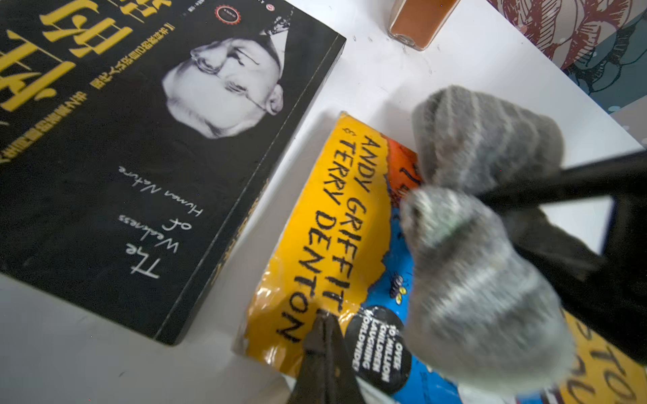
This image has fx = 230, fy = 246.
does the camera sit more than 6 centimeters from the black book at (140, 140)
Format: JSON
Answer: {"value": true}
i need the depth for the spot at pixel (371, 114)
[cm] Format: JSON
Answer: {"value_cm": 16.2}
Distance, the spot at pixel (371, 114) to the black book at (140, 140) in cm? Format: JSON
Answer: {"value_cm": 13.6}
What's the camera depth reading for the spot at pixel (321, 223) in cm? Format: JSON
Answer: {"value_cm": 10.8}
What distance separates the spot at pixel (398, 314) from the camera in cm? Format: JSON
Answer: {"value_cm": 10.2}
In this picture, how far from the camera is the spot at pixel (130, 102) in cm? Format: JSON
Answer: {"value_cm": 11.0}
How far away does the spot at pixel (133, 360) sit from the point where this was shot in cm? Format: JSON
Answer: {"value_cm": 9.0}
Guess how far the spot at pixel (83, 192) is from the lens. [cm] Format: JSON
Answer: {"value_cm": 9.3}
